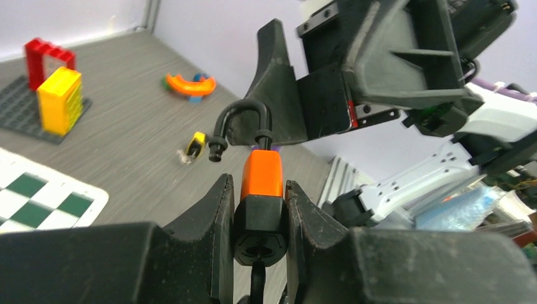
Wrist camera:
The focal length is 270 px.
### Is it the thing near x=262, y=176 or the dark baseplate near x=19, y=107 that's farther from the camera? Return JSON.
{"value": "dark baseplate"}

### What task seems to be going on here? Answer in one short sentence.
Robot grippers are handling an orange and black object above a table.

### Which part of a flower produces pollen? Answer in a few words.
the anther, on the stamen

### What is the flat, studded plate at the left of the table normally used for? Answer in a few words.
building with toy bricks

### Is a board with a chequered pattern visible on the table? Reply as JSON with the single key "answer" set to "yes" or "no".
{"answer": "yes"}

### I need the actual distance from the thing near x=262, y=176 to the red arch near x=47, y=54, not the on-screen one. Report lengths in cm. Return JSON.
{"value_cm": 54}

### What does the thing near x=262, y=176 measure across in cm? Return JSON.
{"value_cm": 2}

